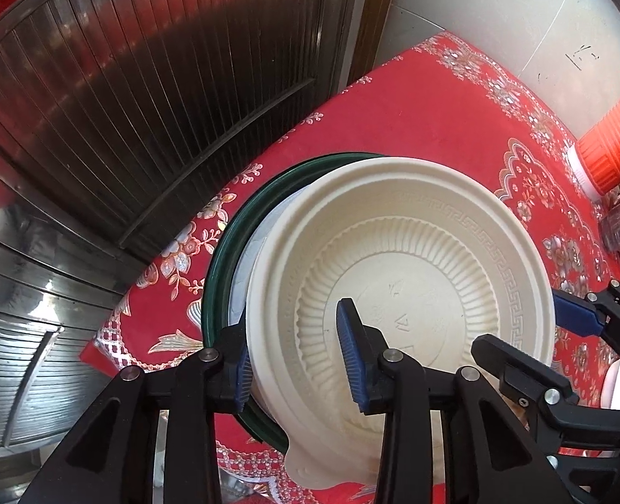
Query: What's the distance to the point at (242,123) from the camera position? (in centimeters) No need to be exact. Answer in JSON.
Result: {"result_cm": 48}
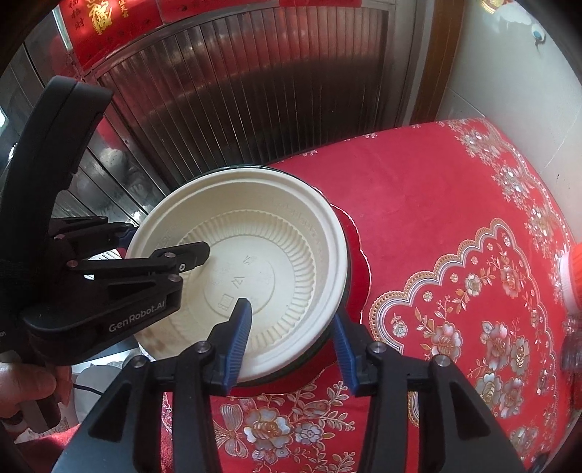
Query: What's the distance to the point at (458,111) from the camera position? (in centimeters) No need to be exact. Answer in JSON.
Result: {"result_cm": 41}
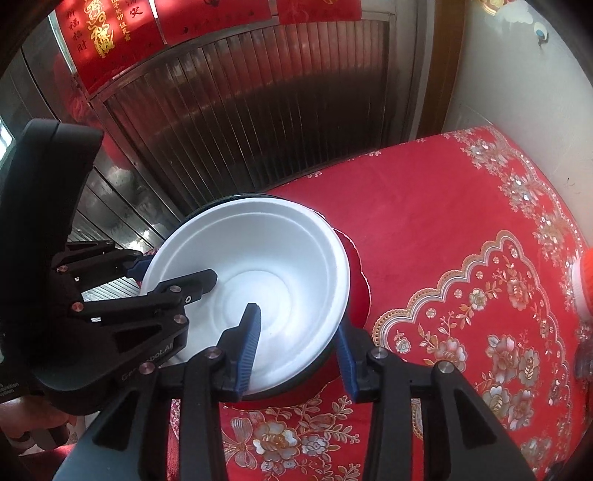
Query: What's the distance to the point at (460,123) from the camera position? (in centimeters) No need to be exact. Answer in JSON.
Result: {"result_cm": 45}
